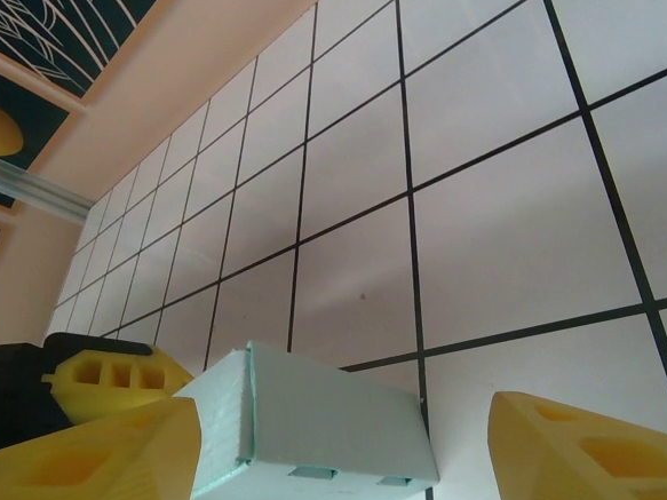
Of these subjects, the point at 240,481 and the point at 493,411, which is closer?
the point at 493,411

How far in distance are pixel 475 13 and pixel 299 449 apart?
0.941 ft

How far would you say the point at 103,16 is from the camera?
546 millimetres

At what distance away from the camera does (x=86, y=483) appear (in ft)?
0.197

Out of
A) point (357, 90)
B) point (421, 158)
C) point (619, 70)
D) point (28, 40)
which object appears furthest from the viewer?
point (28, 40)

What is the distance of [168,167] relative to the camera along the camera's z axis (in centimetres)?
61.2

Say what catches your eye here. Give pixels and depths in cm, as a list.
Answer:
- paper box (310,430): 15.3 cm

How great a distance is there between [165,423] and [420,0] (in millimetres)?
360

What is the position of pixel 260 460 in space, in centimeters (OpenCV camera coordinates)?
(-2.1, 6.2, 13.1)

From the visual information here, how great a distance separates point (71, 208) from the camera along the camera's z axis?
0.876 meters

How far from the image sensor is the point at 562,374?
6.95 inches

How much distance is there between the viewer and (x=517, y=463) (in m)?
0.079

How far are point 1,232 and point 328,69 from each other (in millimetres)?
712

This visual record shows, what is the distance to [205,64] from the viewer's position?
599mm

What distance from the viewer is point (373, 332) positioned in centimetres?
25.2

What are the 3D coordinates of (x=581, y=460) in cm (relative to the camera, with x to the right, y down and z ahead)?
(3.5, 3.0, 6.3)

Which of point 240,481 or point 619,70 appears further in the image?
point 619,70

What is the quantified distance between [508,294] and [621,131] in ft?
0.285
